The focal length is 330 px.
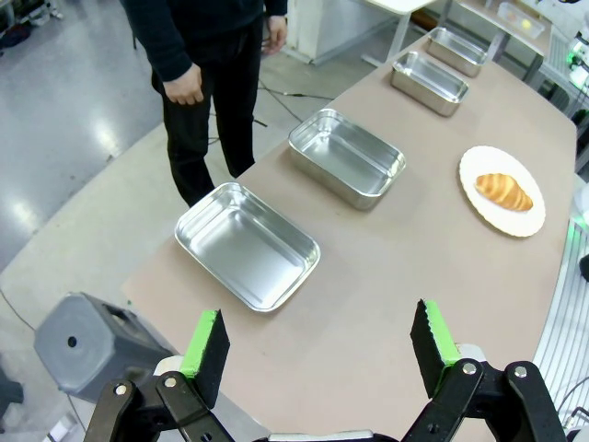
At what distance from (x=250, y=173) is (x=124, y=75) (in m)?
2.126

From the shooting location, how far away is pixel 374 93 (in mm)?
715

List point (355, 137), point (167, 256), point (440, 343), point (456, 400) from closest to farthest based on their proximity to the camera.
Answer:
point (456, 400) → point (440, 343) → point (167, 256) → point (355, 137)

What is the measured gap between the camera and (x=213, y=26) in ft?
2.290

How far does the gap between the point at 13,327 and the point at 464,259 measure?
1864 mm

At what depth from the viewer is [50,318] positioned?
32.24 inches

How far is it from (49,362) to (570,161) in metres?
1.617

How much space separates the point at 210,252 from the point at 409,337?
323 mm

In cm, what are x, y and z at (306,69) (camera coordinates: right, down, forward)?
(8.2, -107.7, 213.0)

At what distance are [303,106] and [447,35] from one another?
1.179 meters

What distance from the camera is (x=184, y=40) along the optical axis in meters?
0.698

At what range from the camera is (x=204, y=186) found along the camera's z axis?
1322 mm

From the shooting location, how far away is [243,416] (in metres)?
1.169

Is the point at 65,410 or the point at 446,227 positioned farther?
the point at 65,410

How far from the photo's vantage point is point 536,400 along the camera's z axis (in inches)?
2.83

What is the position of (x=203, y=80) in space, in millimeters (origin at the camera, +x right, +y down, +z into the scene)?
(-253, -404, 846)

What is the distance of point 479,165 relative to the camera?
2.043ft

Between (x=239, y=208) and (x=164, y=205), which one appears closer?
(x=239, y=208)

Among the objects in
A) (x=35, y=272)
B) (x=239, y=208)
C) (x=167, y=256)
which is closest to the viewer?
(x=167, y=256)

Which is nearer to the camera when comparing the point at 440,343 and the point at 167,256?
the point at 440,343

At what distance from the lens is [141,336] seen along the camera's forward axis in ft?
3.867

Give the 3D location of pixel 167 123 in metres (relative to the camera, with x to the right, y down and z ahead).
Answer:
(-0.410, -0.330, 0.992)

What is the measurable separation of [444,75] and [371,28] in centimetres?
211.4
